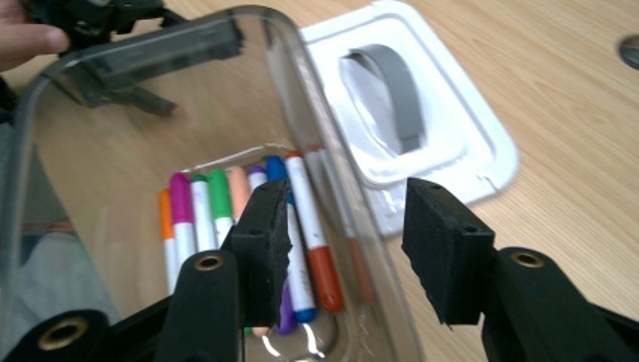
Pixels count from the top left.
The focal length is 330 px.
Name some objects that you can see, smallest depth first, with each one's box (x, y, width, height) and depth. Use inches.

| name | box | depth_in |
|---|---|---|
| clear plastic container | [0, 6, 423, 354] | 5.6 |
| marker | [277, 279, 20, 57] | 8.9 |
| marker | [265, 155, 51, 168] | 9.2 |
| marker | [285, 151, 59, 161] | 9.3 |
| marker | [158, 189, 21, 105] | 9.9 |
| marker | [190, 175, 29, 77] | 10.0 |
| marker | [169, 172, 27, 98] | 10.1 |
| marker | [226, 166, 26, 56] | 10.5 |
| marker | [208, 169, 26, 77] | 10.7 |
| marker | [247, 166, 20, 26] | 10.7 |
| white plastic lid | [303, 2, 215, 233] | 11.1 |

